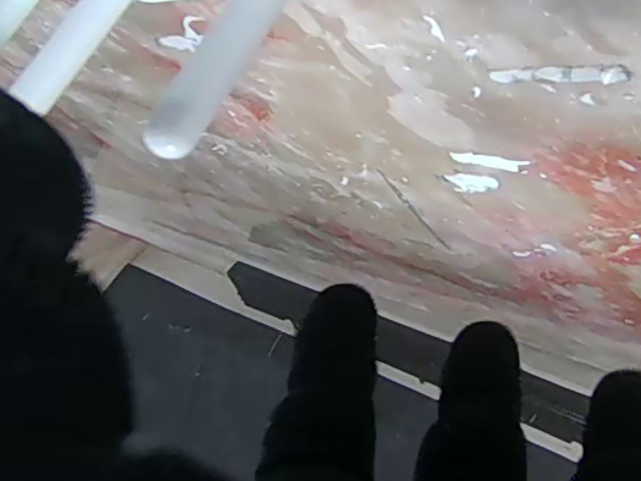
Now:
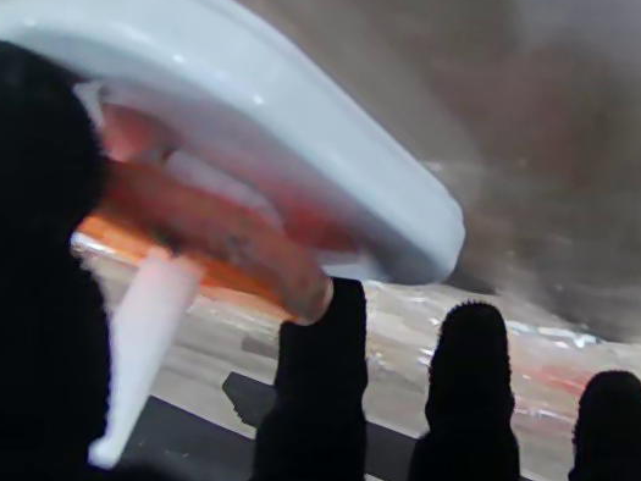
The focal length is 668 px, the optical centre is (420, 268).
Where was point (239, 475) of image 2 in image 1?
[241, 352]
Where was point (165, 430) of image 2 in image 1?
[169, 306]
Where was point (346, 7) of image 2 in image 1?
out of view
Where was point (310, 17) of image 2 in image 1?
out of view
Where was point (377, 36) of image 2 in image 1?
out of view
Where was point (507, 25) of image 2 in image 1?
out of view
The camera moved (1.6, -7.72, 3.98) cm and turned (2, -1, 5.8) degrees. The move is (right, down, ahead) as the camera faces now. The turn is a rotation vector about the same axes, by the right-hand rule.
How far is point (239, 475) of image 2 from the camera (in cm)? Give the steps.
Match in image 1: (241, 352)
Lens distortion: small
Without the rotation = (241, 352) rotated by (-2, 1, -5.8) degrees = (263, 392)
Parallax in y = 392 - 475 = -83 px
Pixels from centre = 392 - 268 = 124 px
Depth = (focal length * move down - pixels from centre * move ahead) / parallax = (668 * (-7.72) - 124 * 3.98) / (-83) = (-5156.96 - 493.52) / (-83) = -5650.48 / (-83) = 68.1 cm
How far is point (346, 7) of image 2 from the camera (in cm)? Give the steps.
Match in image 1: out of view, so can't triangulate
Depth by eye ~ 7.6 cm
